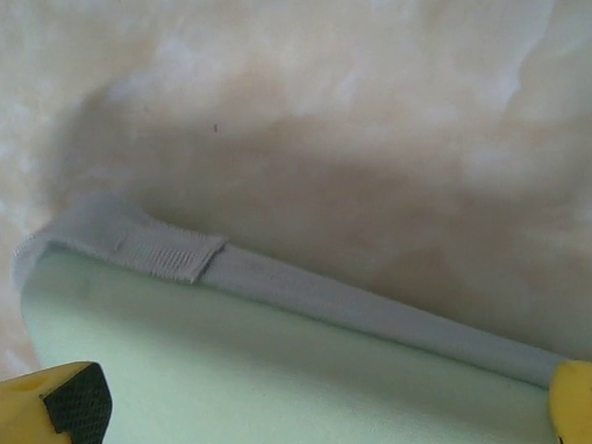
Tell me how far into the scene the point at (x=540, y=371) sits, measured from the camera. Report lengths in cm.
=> Close to 10.5 centimeters.
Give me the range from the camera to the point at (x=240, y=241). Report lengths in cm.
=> Roughly 14.5 centimeters.
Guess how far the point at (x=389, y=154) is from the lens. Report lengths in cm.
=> Somewhere near 11.8 centimeters.
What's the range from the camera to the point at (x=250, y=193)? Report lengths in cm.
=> The depth is 13.7 centimeters.
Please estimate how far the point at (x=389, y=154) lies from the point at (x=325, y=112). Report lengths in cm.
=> roughly 2.0 centimeters
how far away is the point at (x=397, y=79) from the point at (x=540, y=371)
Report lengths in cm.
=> I get 7.8 centimeters.
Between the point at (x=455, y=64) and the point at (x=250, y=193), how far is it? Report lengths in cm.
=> About 6.7 centimeters.
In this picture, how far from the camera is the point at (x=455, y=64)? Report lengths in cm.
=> Maybe 10.4 centimeters.
